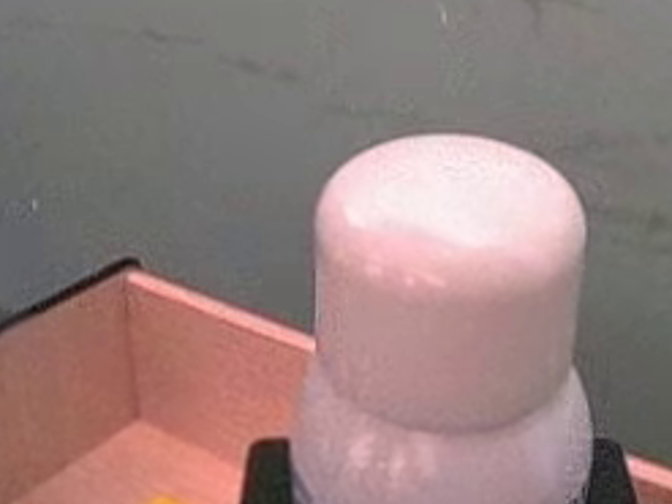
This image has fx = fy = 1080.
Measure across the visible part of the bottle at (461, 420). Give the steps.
Real size ~ 3.8 cm
Edge pixels: (294, 425), (588, 417)
Size in pixels = sqrt((588 - 294)**2 + (425 - 417)**2) = 294 px
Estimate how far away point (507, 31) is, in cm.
32.1
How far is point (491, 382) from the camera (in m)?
0.124
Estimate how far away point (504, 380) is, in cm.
12.4
